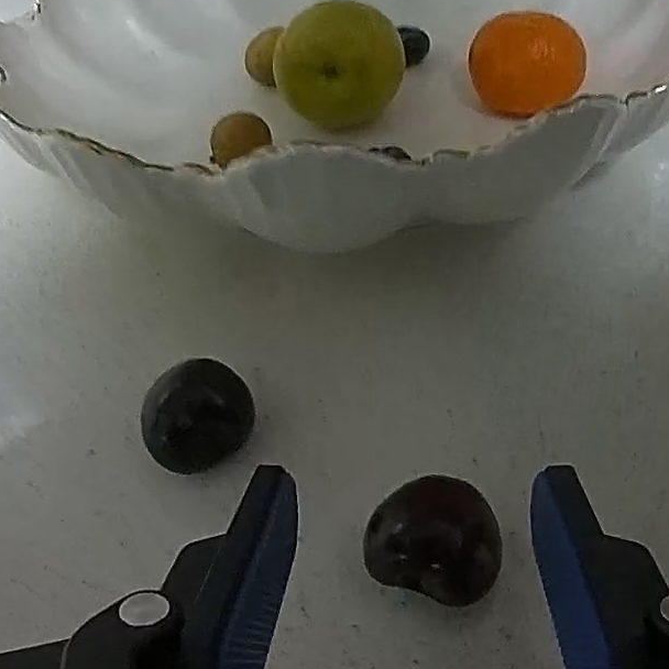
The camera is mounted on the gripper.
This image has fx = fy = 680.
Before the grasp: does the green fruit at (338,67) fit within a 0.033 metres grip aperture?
Nope.

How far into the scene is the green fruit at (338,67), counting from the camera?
0.224 metres.

